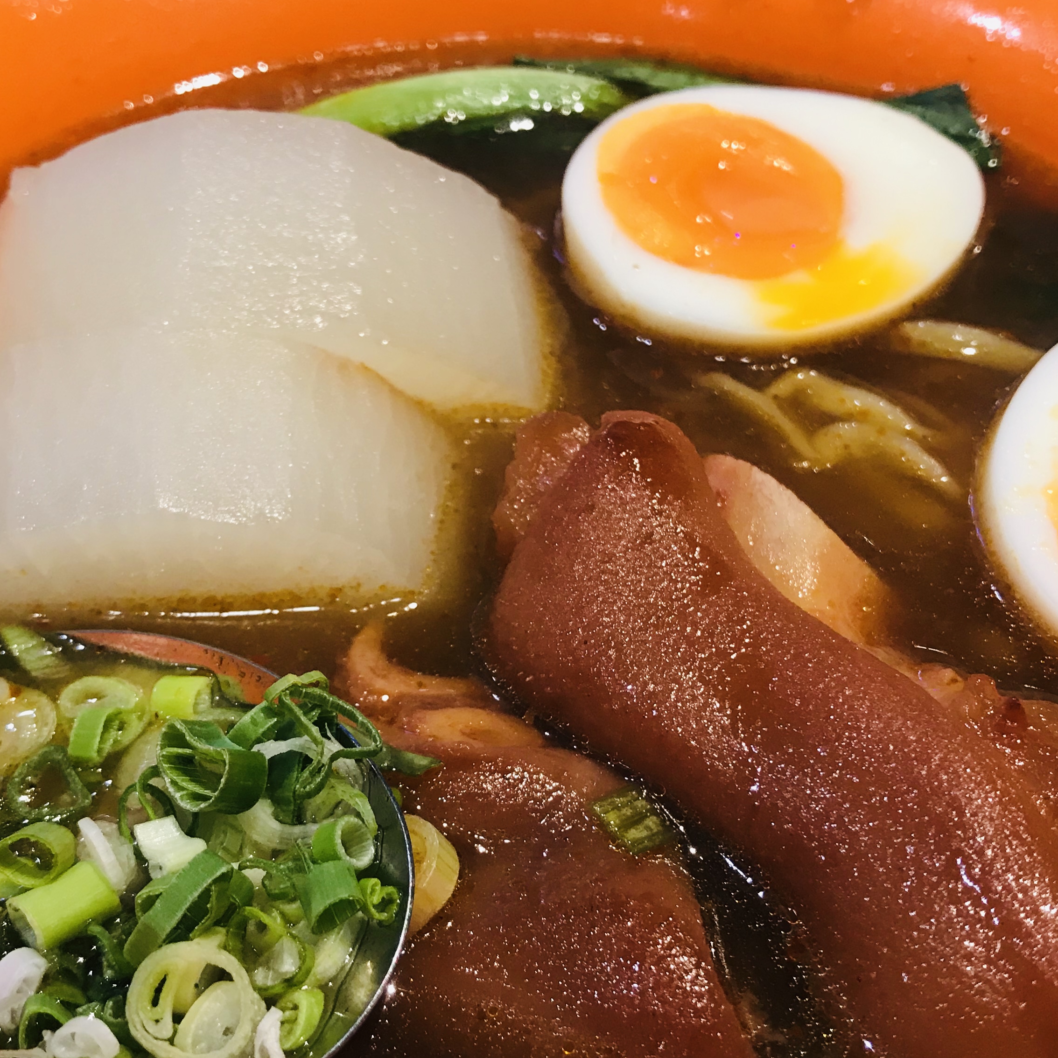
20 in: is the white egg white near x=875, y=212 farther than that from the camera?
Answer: Nope.
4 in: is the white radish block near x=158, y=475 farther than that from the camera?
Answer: Yep.
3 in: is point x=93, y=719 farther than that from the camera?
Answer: Yep.
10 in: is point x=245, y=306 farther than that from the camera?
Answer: Nope.
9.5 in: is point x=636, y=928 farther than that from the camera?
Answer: Nope.
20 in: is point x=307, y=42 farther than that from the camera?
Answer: Nope.
